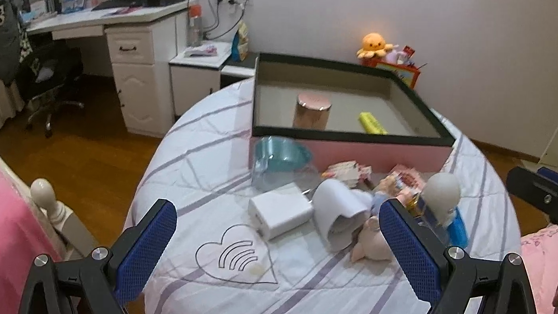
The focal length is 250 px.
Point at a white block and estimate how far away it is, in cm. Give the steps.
Location: (281, 215)
Opposite edges: (270, 190), (290, 230)
Apparent span = √((290 - 270)² + (230 - 190)²) = 45 px
Actual span ≈ 4.1 cm
Depth = focal length × actual span / apparent span = 250 × 4.1 / 45 = 22.8 cm
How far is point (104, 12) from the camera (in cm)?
104.4
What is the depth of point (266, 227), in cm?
20.1
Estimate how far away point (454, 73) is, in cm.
140.0
